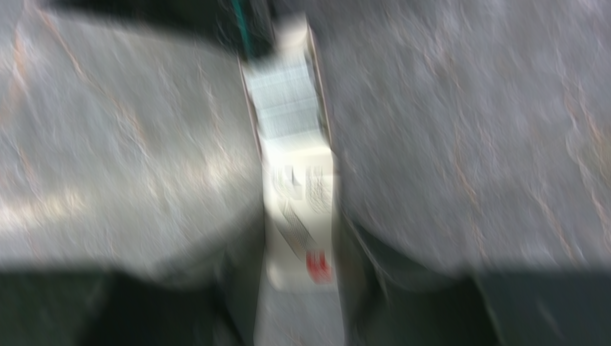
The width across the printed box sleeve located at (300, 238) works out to 2.9 centimeters.
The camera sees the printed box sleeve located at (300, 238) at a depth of 13.7 centimeters.
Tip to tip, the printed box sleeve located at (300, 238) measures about 6.5 centimeters.
